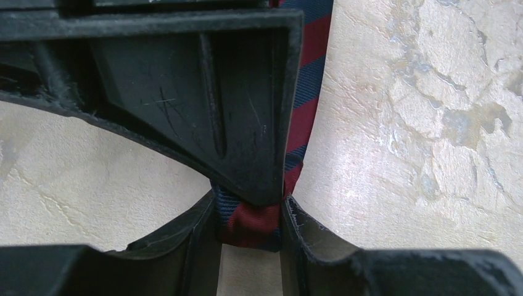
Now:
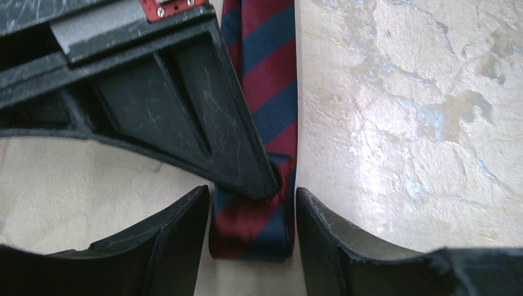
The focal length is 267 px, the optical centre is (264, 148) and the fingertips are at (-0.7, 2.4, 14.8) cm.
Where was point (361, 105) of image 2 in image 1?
[393, 99]
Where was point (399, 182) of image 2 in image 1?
[417, 178]
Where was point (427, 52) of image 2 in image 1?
[463, 58]
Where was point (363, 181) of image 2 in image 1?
[384, 171]
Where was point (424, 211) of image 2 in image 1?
[434, 208]
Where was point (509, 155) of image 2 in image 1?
[518, 169]
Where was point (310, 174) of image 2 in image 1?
[336, 157]
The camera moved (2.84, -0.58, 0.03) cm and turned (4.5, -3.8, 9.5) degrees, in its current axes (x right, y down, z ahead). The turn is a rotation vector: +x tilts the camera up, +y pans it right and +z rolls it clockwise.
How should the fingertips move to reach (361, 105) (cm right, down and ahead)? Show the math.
Match in image 1: (393, 99)
Lens distortion: small
Corrected for the turn = (393, 99) rotated by (-4.5, 3.8, -9.5) degrees = (405, 97)
Parallax in x = 405 − 361 = 44 px
Pixels from centre = 405 − 264 = 141 px
Depth = (focal length × move right − pixels from centre × move ahead) ÷ parallax = (267 × 2.84 − 141 × 0.03) ÷ 44 = (758.28 − 4.23) ÷ 44 = 754.05 ÷ 44 = 17.1 cm
Right of the camera = (x − centre x) × depth ÷ focal length = (361 − 264) × 17.1 ÷ 267 = 6.2 cm
Down from the camera = (y − centre y) × depth ÷ focal length = (105 − 148) × 17.1 ÷ 267 = -2.8 cm
From the fingertips = (right, down, depth) − fingertips = (6.2, -2.8, 17.1) − (-0.7, 2.4, 14.8) = (6.9, -5.2, 2.3) cm
Is that point where the fingertips would close? no
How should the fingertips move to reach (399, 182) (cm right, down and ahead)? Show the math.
Match in image 1: (417, 178)
Lens distortion: small
Corrected for the turn = (417, 178) rotated by (-4.5, 3.8, -9.5) degrees = (448, 172)
Parallax in x = 448 − 399 = 49 px
Pixels from centre = 448 − 264 = 184 px
Depth = (focal length × move right − pixels from centre × move ahead) ÷ parallax = (267 × 2.84 − 184 × 0.03) ÷ 49 = (758.28 − 5.52) ÷ 49 = 752.76 ÷ 49 = 15.4 cm
Right of the camera = (x − centre x) × depth ÷ focal length = (399 − 264) × 15.4 ÷ 267 = 7.8 cm
Down from the camera = (y − centre y) × depth ÷ focal length = (182 − 148) × 15.4 ÷ 267 = 2.0 cm
From the fingertips = (right, down, depth) − fingertips = (7.8, 2.0, 15.4) − (-0.7, 2.4, 14.8) = (8.5, -0.4, 0.6) cm
Is that point where the fingertips would close? no
